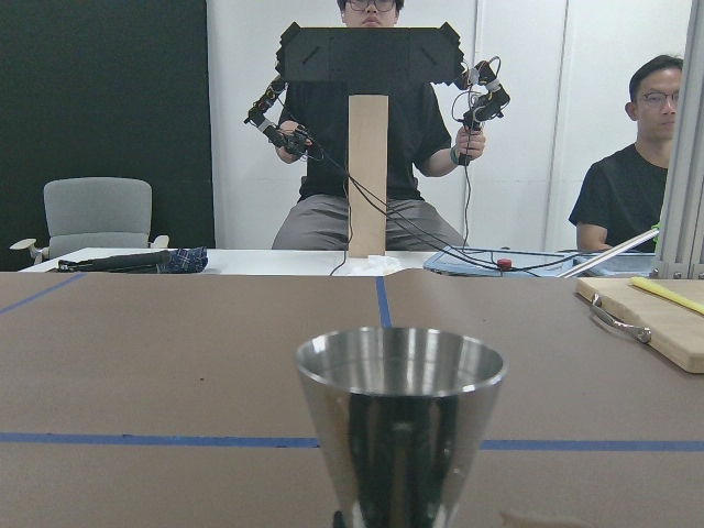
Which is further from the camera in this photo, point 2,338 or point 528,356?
point 2,338

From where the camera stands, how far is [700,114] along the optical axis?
24.20 inches

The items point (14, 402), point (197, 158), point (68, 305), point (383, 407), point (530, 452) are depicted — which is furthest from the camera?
point (197, 158)

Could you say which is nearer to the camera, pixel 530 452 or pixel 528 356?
pixel 530 452

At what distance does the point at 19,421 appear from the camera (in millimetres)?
326

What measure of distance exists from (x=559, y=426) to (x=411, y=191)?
1.44m

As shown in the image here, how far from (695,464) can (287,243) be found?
1246 millimetres

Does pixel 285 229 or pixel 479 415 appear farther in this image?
pixel 285 229

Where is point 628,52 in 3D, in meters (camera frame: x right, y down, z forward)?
(1.311, -1.020, 2.420)

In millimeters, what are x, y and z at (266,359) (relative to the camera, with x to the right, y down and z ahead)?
(-71, 76, 423)

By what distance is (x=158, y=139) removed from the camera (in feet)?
7.73

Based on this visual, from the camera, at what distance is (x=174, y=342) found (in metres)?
0.46

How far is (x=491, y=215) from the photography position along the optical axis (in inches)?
102.44

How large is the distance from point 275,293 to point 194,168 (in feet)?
6.40

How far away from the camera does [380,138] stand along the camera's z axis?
124.2 cm

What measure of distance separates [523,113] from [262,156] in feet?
4.21

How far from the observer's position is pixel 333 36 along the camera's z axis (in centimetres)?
119.1

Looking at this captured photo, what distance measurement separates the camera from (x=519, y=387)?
376mm

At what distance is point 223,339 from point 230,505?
0.23 metres

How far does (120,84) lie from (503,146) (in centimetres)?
181.5

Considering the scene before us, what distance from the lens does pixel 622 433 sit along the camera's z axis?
0.32 m

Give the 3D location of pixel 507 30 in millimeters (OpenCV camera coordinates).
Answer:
(726, -1109, 2394)

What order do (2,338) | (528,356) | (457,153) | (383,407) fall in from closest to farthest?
(383,407) < (528,356) < (2,338) < (457,153)
